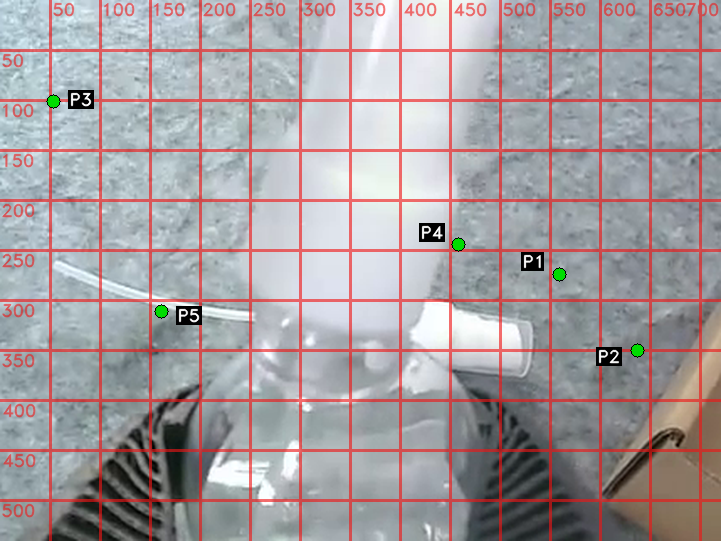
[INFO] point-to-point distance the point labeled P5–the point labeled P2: 0.159 m.
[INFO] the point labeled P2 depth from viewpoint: 0.253 m.
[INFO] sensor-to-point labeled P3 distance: 0.304 m.
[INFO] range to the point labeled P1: 0.268 m.
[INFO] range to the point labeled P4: 0.273 m.
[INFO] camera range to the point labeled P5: 0.253 m.
